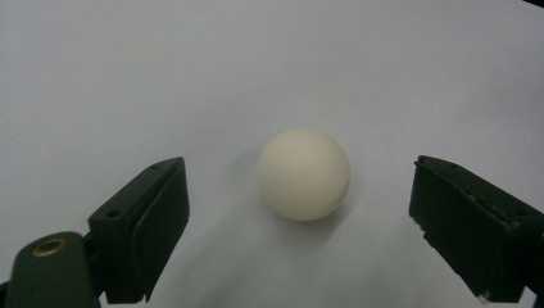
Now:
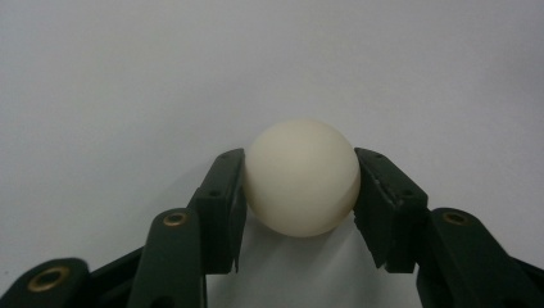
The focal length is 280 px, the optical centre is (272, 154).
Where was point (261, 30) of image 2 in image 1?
[274, 53]
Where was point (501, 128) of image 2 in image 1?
[481, 145]
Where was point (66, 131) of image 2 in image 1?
[110, 133]
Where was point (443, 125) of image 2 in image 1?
[429, 140]
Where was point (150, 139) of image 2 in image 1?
[178, 142]
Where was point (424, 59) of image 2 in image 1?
[416, 83]
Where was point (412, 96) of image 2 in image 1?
[404, 115]
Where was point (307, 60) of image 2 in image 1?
[313, 81]
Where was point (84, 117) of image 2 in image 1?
[124, 122]
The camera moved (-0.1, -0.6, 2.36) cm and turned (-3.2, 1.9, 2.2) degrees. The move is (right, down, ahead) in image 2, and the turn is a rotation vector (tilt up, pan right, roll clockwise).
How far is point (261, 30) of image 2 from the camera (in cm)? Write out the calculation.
Match in image 1: (274, 53)
Lens distortion: small
Without the rotation = (274, 53) rotated by (3.2, -1.9, -2.2) degrees = (260, 35)
Parallax in y = 35 - 30 = 5 px, too small to triangulate
Depth: about 17.9 cm
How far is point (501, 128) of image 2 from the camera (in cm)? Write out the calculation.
Match in image 1: (481, 145)
Lens distortion: small
Without the rotation = (481, 145) rotated by (3.2, -1.9, -2.2) degrees = (467, 122)
Parallax in x = 467 - 501 = -34 px
Pixels from centre = 467 - 272 = 195 px
Depth = (focal length * move right - pixels from centre * move ahead) / parallax = (280 * (-0.1) - 195 * 2.36) / (-34) = (-28 - 460.2) / (-34) = -488.2 / (-34) = 14.4 cm
